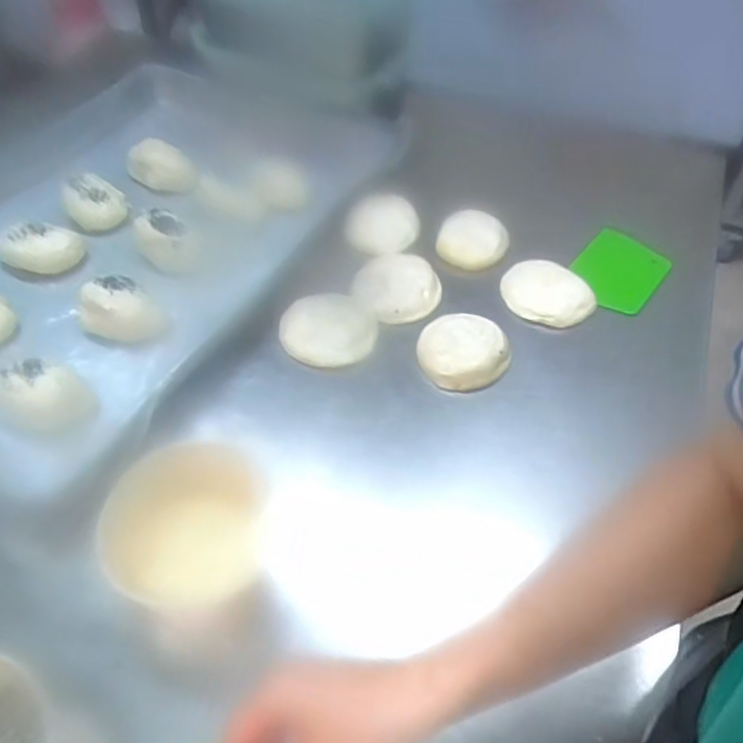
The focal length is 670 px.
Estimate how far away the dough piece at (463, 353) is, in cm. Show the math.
Opposite edges: (416, 354), (511, 354)
True size ≈ 9.4 cm
Size in the image = 511 - 416 = 95 px
Distance = focal length × true size / size in the image = 670 × 9.4 / 95 = 66.3 cm
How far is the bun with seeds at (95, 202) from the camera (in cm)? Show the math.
Opposite edges: (63, 202), (127, 202)
True size ≈ 7.6 cm
Size in the image = 127 - 63 = 64 px
Distance = focal length × true size / size in the image = 670 × 7.6 / 64 = 79.6 cm
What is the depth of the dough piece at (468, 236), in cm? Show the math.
Opposite edges: (436, 241), (509, 241)
True size ≈ 8.6 cm
Size in the image = 509 - 436 = 73 px
Distance = focal length × true size / size in the image = 670 × 8.6 / 73 = 78.9 cm
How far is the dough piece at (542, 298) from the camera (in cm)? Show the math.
Opposite edges: (504, 273), (589, 316)
True size ≈ 10.1 cm
Size in the image = √((589 - 504)² + (316 - 273)²) = 95 px
Distance = focal length × true size / size in the image = 670 × 10.1 / 95 = 71.2 cm
